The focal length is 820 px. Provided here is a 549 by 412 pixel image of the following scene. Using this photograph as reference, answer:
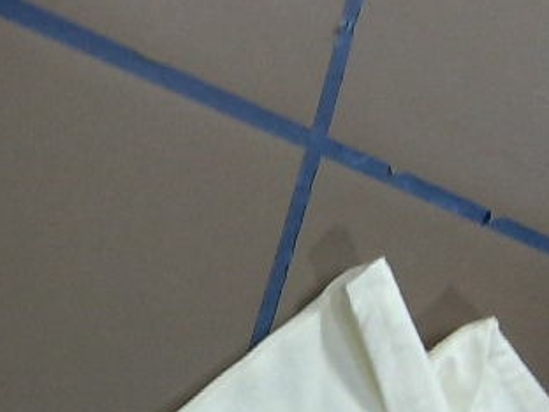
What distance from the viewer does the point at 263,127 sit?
0.367 meters

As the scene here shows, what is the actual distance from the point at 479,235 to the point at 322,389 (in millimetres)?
126

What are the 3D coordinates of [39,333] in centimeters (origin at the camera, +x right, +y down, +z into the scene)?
(-9.0, 4.9, 31.1)

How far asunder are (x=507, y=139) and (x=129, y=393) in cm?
25.4

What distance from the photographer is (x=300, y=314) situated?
38.4 cm

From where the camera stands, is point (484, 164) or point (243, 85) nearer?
point (243, 85)

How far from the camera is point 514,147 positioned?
1.541 feet

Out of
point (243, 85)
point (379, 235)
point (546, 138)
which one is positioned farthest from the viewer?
point (546, 138)

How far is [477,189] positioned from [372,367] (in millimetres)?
113

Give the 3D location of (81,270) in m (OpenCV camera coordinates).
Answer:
(-0.076, 0.025, 0.320)

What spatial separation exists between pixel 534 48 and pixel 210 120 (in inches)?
8.79

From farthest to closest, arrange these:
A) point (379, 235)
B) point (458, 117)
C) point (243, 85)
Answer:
point (458, 117)
point (379, 235)
point (243, 85)

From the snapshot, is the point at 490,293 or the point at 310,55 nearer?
the point at 310,55

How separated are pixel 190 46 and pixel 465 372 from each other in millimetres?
233

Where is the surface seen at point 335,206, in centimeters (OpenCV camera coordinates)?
(2.8, 0.0, 39.3)

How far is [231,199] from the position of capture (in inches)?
14.13

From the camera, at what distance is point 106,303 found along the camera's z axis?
32.7 centimetres

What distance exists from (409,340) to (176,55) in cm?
19.0

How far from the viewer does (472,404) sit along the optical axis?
45.9 cm

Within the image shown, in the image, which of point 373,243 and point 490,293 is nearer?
point 373,243

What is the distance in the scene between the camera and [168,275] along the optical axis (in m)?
0.343

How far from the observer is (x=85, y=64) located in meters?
0.316

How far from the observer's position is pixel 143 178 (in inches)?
13.13
